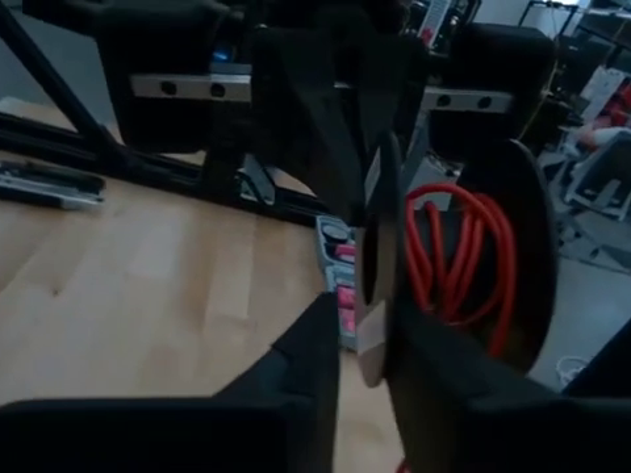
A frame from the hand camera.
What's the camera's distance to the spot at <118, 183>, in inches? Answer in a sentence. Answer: The scene depth at the spot at <118, 183> is 22.5 in.
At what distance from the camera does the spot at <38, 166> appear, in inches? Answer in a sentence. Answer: In camera coordinates, the spot at <38, 166> has a depth of 20.8 in.
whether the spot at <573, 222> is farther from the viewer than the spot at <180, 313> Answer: Yep.
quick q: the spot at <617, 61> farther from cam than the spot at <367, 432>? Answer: Yep.
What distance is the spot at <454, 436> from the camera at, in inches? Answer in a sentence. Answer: Along the camera's viewing axis, the spot at <454, 436> is 2.5 in out.
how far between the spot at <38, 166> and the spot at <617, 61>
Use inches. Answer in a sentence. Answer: Measured point to point, the spot at <38, 166> and the spot at <617, 61> are 226.6 in apart.
